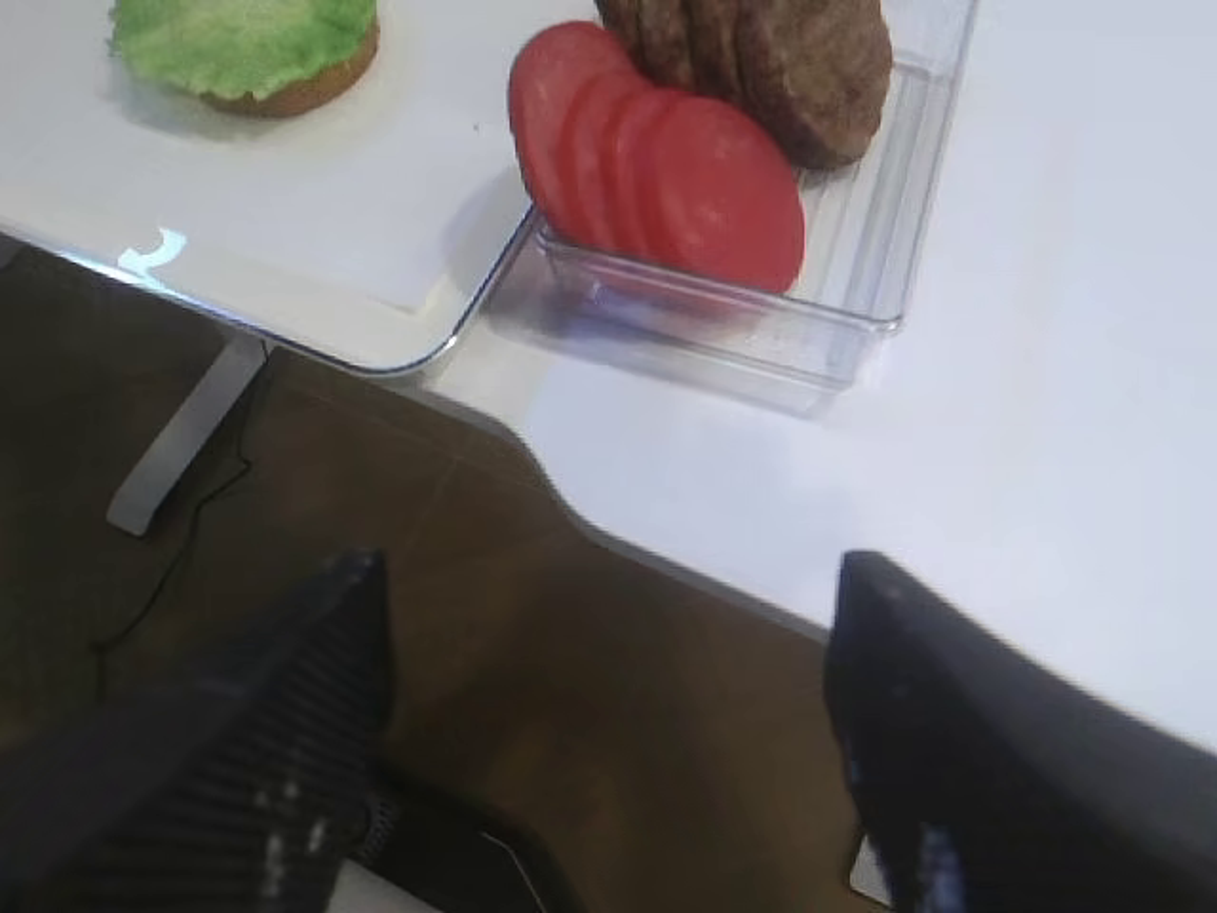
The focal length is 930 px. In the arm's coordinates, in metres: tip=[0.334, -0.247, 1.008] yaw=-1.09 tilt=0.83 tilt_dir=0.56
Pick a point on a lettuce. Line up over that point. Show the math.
Lettuce: pixel (231, 48)
Going straight down, the gripper lands at: (685, 845)
Gap right in the picture ≈ -0.181 m
Gap up in the picture ≈ 0.300 m
Picture right, in the arm's axes = (cos(yaw), sin(yaw)) = (cos(-1.09), sin(-1.09)) = (0.462, -0.887)
Picture up, in the arm's axes = (-sin(yaw), cos(yaw)) = (0.887, 0.462)
Move = gap right × picture right + gap up × picture up = -0.181 × (0.462, -0.887) + 0.300 × (0.887, 0.462) = (0.182, 0.299) m
Target = tip + move = (0.334, -0.247) + (0.182, 0.299) = (0.516, 0.052) m
Length of the move = √(0.182² + 0.299²) = 0.350 m
Lined up before the move (within 0.02 m)? 0.350 ≥ 0.02, so no
